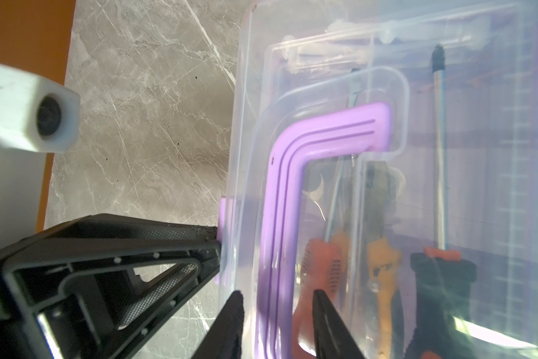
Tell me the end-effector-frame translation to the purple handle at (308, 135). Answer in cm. 1.6 centimeters right, 6.1 centimeters up, 3.4 centimeters forward
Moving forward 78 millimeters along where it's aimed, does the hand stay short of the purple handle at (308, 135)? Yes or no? No
